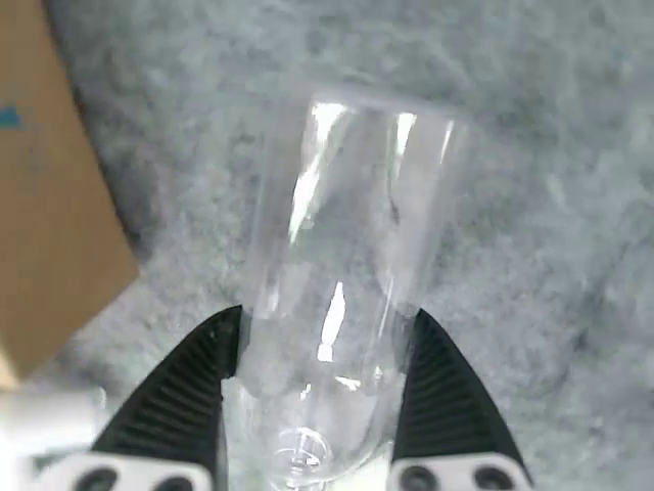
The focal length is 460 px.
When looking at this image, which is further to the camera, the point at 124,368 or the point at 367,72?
the point at 124,368

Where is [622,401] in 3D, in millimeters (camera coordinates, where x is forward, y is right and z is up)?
(141, 87, -47)

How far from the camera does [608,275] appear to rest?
131 millimetres

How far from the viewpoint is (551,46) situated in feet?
0.381

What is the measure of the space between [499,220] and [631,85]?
0.046 m

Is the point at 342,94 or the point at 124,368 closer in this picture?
the point at 342,94

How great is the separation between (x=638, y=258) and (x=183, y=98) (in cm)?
13.3

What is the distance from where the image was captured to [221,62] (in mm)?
122

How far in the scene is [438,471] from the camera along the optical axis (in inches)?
3.07

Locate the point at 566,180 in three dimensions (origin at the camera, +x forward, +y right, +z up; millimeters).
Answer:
(125, 62, 18)

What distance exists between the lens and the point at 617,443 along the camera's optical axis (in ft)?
0.476

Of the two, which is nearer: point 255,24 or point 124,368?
point 255,24

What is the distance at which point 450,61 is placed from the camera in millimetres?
119

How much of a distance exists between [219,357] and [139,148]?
0.065 m

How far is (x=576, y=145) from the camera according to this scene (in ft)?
0.400

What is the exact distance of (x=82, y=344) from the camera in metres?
0.147

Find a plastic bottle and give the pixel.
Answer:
(347, 205)

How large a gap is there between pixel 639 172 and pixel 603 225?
0.053ft
